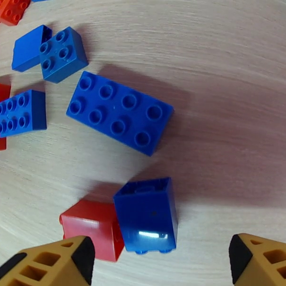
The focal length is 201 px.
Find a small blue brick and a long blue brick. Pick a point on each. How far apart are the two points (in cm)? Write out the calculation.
Small blue brick: at (147, 215), depth ≈ 10.7 cm
Long blue brick: at (119, 112), depth ≈ 11.5 cm
Gap in the image plane ≈ 6.1 cm
Depth gap = 11.5 − 10.7 = 0.8 cm
Distance = √(gap in the image plane² + depth gap²) = √(6.1² + 0.8²) = 6.2 cm
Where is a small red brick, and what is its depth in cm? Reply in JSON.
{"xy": [90, 227], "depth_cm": 11.3}
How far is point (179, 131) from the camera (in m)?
0.131
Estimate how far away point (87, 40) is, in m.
0.132
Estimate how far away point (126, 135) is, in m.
0.116
